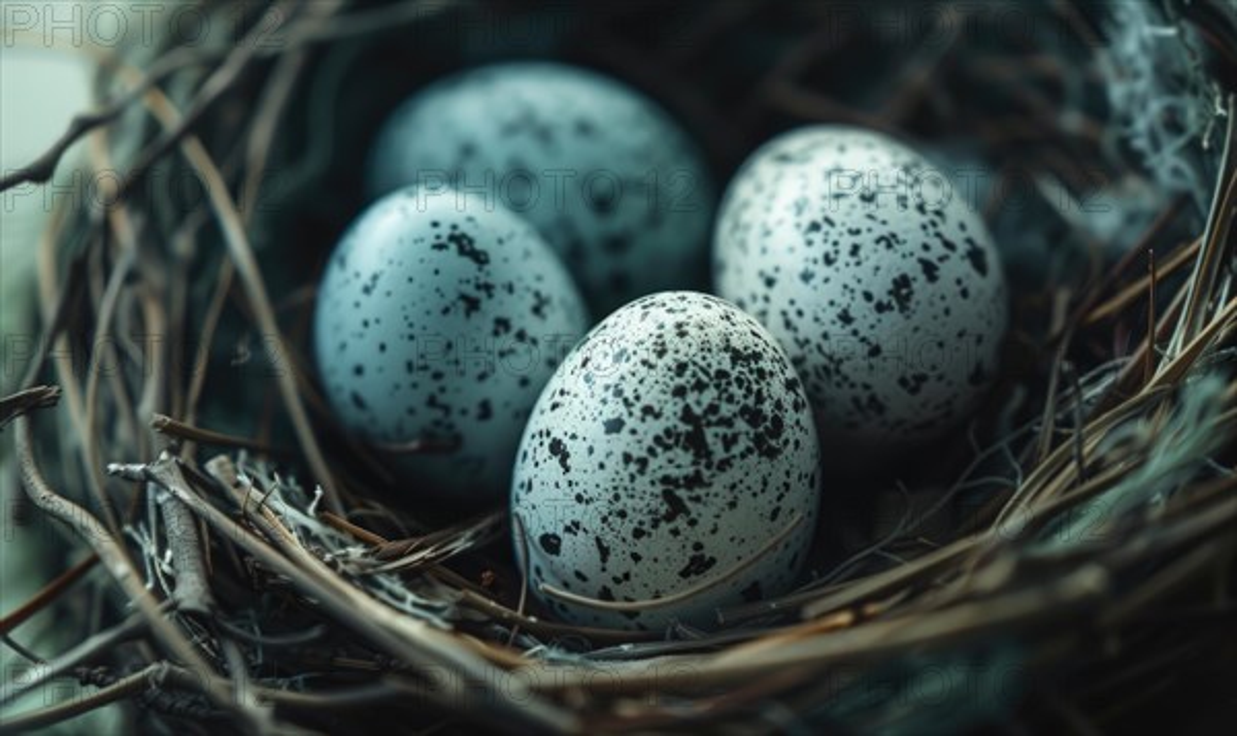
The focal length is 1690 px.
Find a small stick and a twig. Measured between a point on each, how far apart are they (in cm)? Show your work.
Small stick: pixel (211, 436), depth ~ 13.2 cm
Twig: pixel (112, 561), depth ~ 12.0 cm
Difference across the image ~ 0.9 cm
Depth difference = 13.2 - 12.0 = 1.2 cm
Straight-line distance = sqrt(difference across the image**2 + depth difference**2) = sqrt(0.9**2 + 1.2**2) = 1.5 cm
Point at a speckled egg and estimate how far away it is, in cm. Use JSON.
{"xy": [563, 170], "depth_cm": 15.6}
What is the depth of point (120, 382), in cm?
14.0
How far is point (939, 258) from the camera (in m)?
0.136
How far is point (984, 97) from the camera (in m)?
0.172
